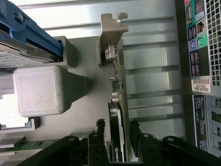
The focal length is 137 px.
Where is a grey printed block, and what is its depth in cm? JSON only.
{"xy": [38, 90], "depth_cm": 7.5}
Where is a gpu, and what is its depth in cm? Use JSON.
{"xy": [119, 103], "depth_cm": 14.8}
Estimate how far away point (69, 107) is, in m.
0.09
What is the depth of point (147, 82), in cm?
22.1
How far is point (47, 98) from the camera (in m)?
0.07
